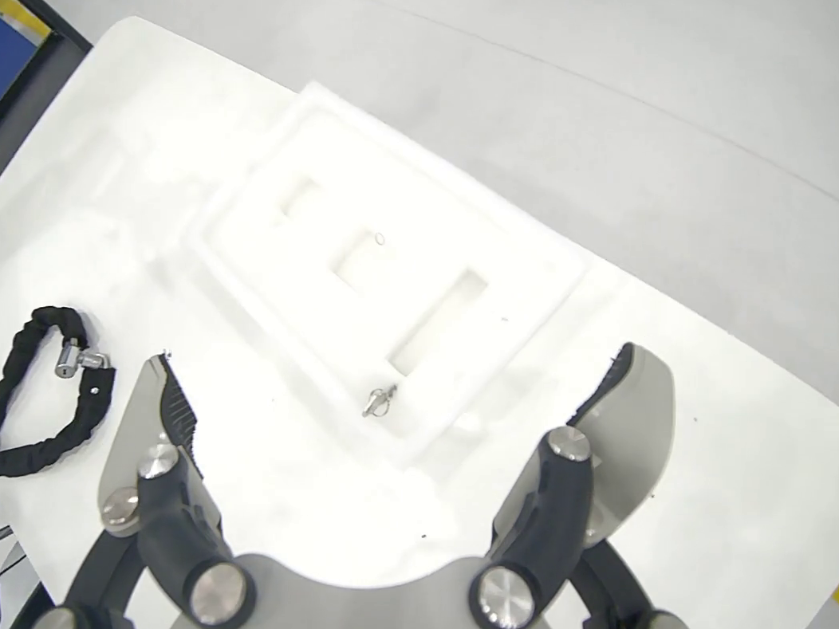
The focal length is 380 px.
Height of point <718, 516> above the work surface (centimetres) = 0.0
